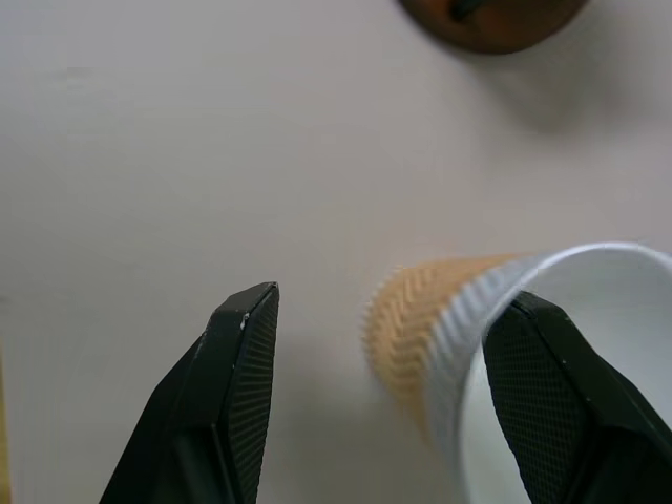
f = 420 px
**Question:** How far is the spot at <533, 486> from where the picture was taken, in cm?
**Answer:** 7.4 centimetres.

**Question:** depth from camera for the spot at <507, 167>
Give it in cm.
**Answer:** 17.4 centimetres.

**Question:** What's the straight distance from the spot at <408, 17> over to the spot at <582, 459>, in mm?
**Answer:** 157 millimetres.

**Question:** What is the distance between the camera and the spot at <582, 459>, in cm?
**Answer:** 6.1 centimetres.

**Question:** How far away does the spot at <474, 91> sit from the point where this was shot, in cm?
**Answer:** 16.8 centimetres.

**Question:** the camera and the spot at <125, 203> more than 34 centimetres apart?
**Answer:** No.

